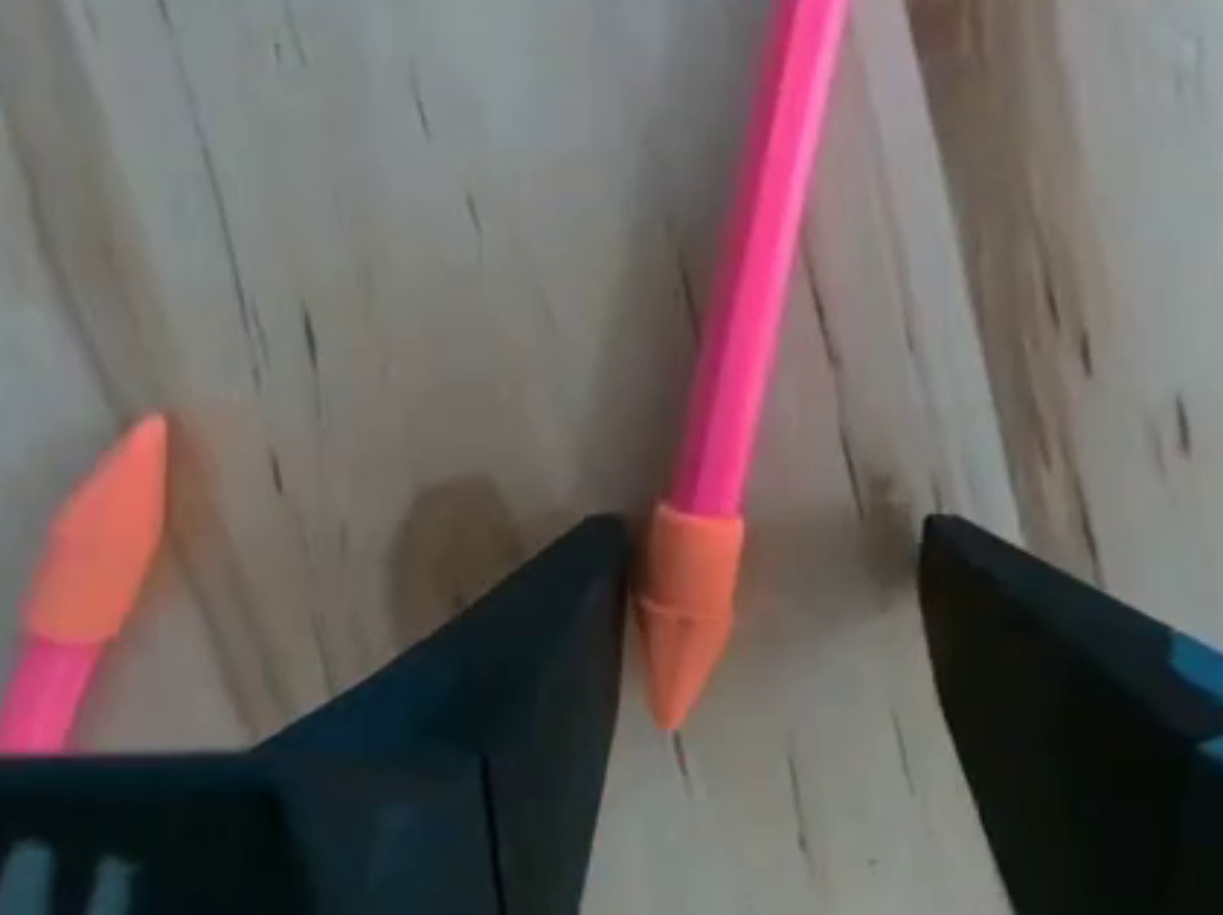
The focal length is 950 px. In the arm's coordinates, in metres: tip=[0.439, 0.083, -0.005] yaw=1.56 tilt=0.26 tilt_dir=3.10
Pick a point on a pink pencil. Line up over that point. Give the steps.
Pink pencil: pixel (692, 556)
Spot straight below the gripper: (786, 554)
Offset right in the picture ≈ -0.011 m
Offset up in the picture ≈ 0.002 m
Picture right, in the arm's axes = (cos(yaw), sin(yaw)) = (cos(1.56), sin(1.56)) = (0.011, 1.000)
Picture up, in the arm's axes = (-sin(yaw), cos(yaw)) = (-1.000, 0.011)
Move = offset right * picture right + offset up * picture up = -0.011 * (0.011, 1.000) + 0.002 * (-1.000, 0.011) = (-0.002, -0.011) m
New position = tip + move = (0.439, 0.083) + (-0.002, -0.011) = (0.437, 0.072) m
Length of the move = sqrt((-0.002)^2 + (-0.011)^2) = 0.011 m
Lined up before moving (within 0.02 m)? 0.011 < 0.02, so yes
